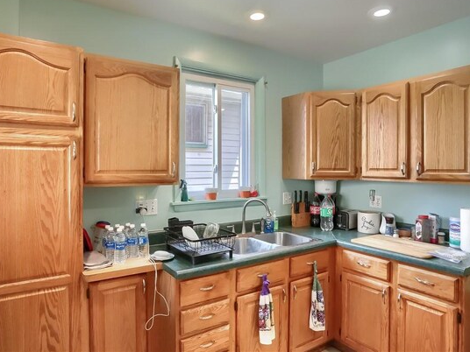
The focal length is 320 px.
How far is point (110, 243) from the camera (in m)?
1.84
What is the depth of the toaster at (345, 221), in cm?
282.2
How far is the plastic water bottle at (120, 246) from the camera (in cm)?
183.8
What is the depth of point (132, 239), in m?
1.93
